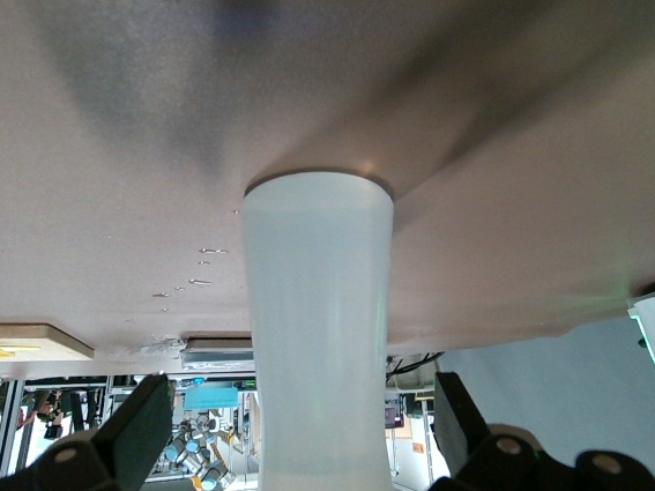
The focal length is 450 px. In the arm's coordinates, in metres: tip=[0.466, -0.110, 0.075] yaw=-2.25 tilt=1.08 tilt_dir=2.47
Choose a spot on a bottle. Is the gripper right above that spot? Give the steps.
Bottle: at (319, 328)
Going straight down, the gripper lands at: (303, 378)
Gap right in the image ≈ 0.006 m
Gap up in the image ≈ -0.001 m
Image right, in the arm's axes = (cos(yaw), sin(yaw)) = (cos(-2.25), sin(-2.25)) = (-0.628, -0.778)
Image up, in the arm's axes = (-sin(yaw), cos(yaw)) = (0.778, -0.628)
Move = gap right × image right + gap up × image up = 0.006 × (-0.628, -0.778) + (-0.001) × (0.778, -0.628) = (-0.005, -0.004) m
New position = tip + move = (0.466, -0.110) + (-0.005, -0.004) = (0.461, -0.114) m
Length of the move = √((-0.005)² + (-0.004)²) = 0.006 m
Lined up (within 0.02 m)? 0.006 < 0.02, so yes
